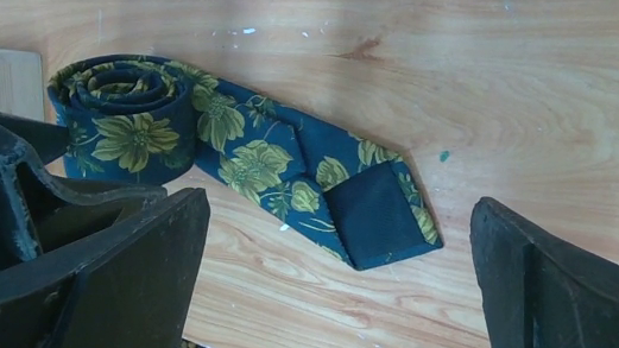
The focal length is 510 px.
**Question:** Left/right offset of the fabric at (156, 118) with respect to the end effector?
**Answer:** left by 10.3 cm

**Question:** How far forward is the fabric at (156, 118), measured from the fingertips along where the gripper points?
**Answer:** approx. 10.3 cm

